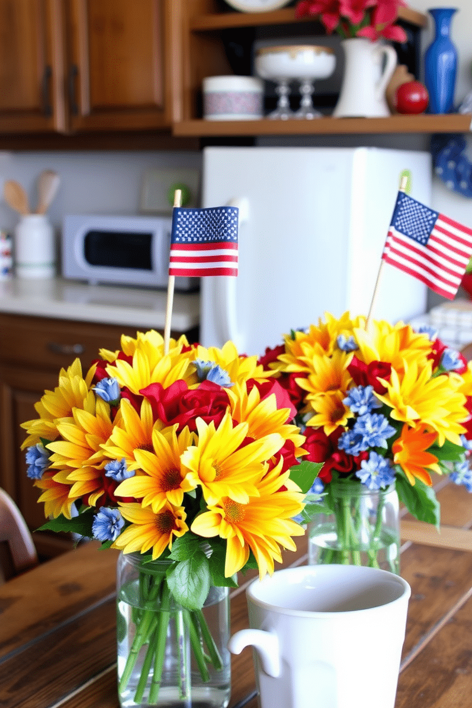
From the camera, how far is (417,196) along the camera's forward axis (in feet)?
8.37

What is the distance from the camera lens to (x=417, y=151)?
2.67 metres

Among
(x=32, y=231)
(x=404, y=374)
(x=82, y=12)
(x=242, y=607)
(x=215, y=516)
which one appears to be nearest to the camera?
(x=215, y=516)

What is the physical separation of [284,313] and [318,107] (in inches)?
29.7

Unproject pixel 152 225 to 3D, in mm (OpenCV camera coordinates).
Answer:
(-260, -400, 2826)

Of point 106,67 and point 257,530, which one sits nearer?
point 257,530

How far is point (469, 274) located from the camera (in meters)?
2.51

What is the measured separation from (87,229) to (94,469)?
7.73 feet

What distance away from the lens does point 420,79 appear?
2664 mm

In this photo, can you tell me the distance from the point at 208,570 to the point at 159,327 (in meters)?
1.90

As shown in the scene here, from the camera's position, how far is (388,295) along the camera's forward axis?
2.44 m

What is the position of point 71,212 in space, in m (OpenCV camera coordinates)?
(-0.62, -0.53, 3.42)

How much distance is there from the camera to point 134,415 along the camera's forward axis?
70 cm

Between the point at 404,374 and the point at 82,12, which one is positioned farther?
the point at 82,12

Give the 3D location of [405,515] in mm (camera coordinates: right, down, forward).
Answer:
(262, 249, 1401)

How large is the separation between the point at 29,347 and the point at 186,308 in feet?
1.80

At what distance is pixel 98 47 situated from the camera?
277 centimetres

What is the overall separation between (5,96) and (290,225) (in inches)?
50.0

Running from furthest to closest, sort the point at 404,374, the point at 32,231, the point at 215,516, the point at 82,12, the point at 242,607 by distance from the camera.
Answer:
the point at 32,231 → the point at 82,12 → the point at 242,607 → the point at 404,374 → the point at 215,516

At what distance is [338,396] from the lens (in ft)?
2.87

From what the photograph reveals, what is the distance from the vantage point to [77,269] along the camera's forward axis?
10.0 feet

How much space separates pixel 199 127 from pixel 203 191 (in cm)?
21

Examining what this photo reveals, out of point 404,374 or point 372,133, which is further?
point 372,133
